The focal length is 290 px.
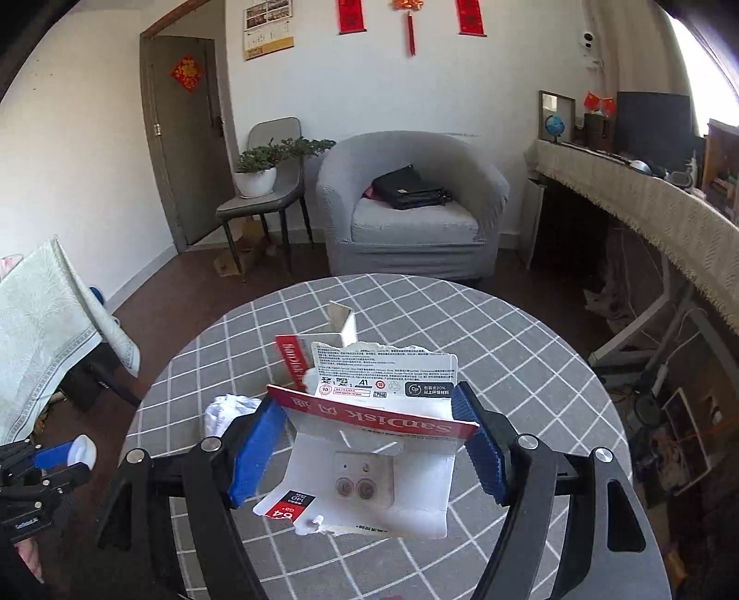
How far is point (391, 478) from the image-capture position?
10.9cm

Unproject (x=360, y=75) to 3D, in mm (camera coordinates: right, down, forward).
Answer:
(-47, -1250, 1114)

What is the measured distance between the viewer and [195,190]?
6.598 feet

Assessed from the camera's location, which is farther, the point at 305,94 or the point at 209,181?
the point at 209,181

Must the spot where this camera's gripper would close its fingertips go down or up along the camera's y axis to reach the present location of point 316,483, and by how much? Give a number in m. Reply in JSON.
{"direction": "down", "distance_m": 0.043}

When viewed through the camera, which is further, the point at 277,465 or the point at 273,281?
the point at 273,281

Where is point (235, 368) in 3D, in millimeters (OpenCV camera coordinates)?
(-141, 60, 273)

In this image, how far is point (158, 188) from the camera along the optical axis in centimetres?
166.4

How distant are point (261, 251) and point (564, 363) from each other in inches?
68.34

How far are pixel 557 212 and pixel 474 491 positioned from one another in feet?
4.735

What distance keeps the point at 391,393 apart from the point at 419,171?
4.518 ft

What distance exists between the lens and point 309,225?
162.0 cm

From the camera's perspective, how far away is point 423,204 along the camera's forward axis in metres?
1.110

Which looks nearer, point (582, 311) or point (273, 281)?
point (582, 311)

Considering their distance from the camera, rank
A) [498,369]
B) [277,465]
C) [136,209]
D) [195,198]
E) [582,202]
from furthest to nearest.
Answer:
[195,198] → [136,209] → [582,202] → [498,369] → [277,465]

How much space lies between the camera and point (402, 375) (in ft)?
0.427

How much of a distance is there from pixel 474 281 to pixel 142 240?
2298 millimetres

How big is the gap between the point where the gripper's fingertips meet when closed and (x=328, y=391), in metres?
0.024

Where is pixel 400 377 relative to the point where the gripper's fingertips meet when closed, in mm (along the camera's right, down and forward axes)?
(14, -5, 1)

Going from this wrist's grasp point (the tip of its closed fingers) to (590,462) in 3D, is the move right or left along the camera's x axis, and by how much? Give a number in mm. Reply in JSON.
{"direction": "right", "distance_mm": 68}

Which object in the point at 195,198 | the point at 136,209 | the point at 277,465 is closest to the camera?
the point at 277,465

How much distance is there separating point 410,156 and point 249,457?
58.14 inches

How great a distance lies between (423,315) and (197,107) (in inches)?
110.70

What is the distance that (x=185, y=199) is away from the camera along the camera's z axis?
193.8 centimetres

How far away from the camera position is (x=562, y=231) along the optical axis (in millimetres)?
1175

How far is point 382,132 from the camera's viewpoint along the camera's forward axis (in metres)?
1.258

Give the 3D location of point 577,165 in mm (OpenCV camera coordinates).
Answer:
(846, -593, 805)
